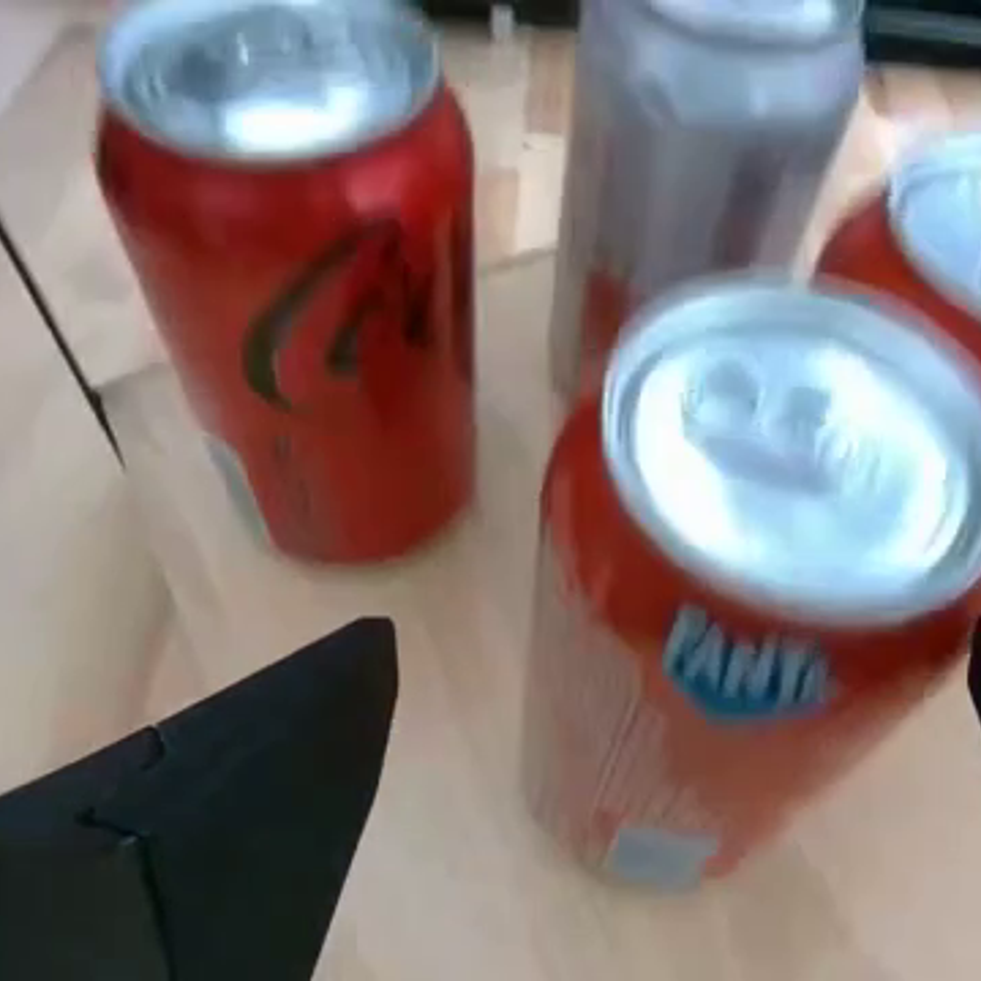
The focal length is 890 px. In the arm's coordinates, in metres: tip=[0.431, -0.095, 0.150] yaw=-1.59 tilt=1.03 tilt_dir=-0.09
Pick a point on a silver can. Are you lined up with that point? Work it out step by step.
Silver can: pixel (707, 148)
Where the gripper would land if it went straight down: (703, 645)
Offset right in the picture ≈ 0.008 m
Offset up in the picture ≈ 0.118 m
Picture right, in the arm's axes = (cos(yaw), sin(yaw)) = (cos(-1.59), sin(-1.59)) = (-0.019, -1.000)
Picture up, in the arm's axes = (-sin(yaw), cos(yaw)) = (1.000, -0.019)
Move = offset right × picture right + offset up × picture up = 0.008 × (-0.019, -1.000) + 0.118 × (1.000, -0.019) = (0.118, -0.010) m
New position = tip + move = (0.431, -0.095) + (0.118, -0.010) = (0.549, -0.105) m
Length of the move = √(0.118² + (-0.010)²) = 0.118 m
Lined up (within 0.02 m)? 0.118 ≥ 0.02, so no
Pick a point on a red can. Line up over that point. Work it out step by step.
Red can: pixel (306, 284)
Where the gripper would land if it went straight down: (703, 645)
Offset right in the picture ≈ -0.063 m
Offset up in the picture ≈ 0.067 m
Picture right, in the arm's axes = (cos(yaw), sin(yaw)) = (cos(-1.59), sin(-1.59)) = (-0.019, -1.000)
Picture up, in the arm's axes = (-sin(yaw), cos(yaw)) = (1.000, -0.019)
Move = offset right × picture right + offset up × picture up = -0.063 × (-0.019, -1.000) + 0.067 × (1.000, -0.019) = (0.068, 0.062) m
New position = tip + move = (0.431, -0.095) + (0.068, 0.062) = (0.499, -0.033) m
Length of the move = √(0.068² + 0.062²) = 0.092 m
Lined up to begin with (within 0.02 m)? 0.092 ≥ 0.02, so no
